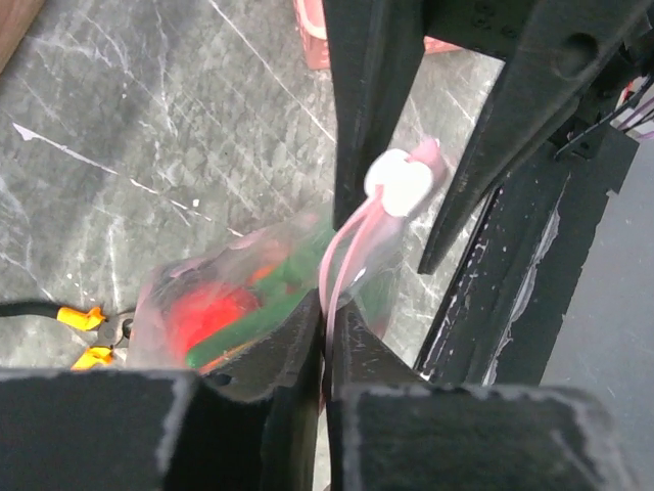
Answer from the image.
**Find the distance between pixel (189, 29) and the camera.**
43.6 centimetres

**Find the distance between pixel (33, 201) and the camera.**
40.7 centimetres

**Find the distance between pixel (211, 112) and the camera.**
43.0 centimetres

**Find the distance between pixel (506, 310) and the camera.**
43.5 centimetres

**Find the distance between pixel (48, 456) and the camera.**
3.1 centimetres

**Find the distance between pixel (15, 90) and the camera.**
41.5 centimetres

